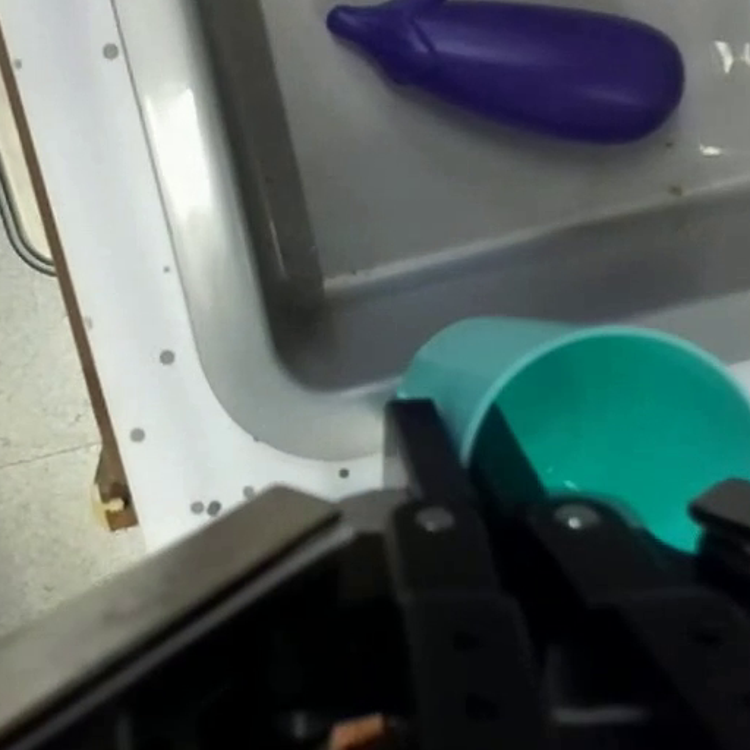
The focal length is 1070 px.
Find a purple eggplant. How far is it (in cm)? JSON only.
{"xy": [563, 71], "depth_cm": 24.7}
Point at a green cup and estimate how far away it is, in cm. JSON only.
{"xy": [627, 415], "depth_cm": 18.3}
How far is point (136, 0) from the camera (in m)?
0.194
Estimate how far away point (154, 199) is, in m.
0.204
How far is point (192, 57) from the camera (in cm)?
19.6
